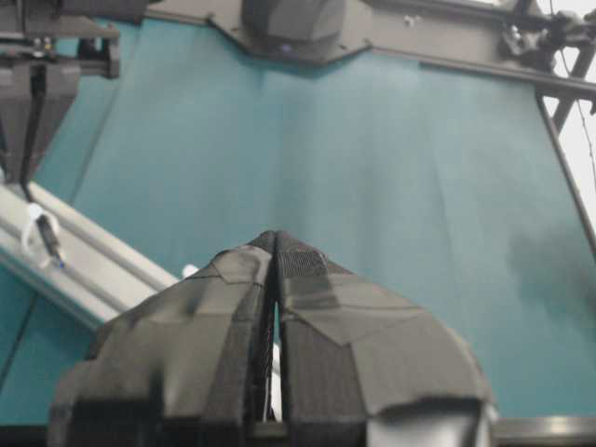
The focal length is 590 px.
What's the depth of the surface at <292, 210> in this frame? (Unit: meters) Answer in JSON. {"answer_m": 0.537}
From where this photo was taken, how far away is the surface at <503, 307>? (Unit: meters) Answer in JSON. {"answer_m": 0.499}
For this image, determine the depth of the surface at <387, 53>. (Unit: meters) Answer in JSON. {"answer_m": 0.736}
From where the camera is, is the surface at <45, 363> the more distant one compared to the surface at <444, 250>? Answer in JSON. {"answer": false}
